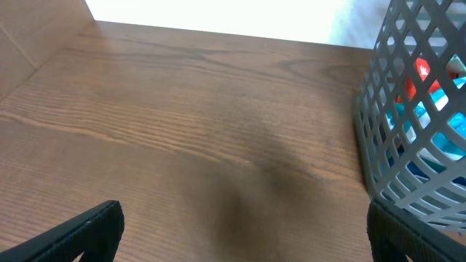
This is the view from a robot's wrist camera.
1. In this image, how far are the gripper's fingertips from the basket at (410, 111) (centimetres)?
21.3 centimetres
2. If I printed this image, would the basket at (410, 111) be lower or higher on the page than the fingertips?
higher
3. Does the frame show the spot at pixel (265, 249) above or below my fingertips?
below
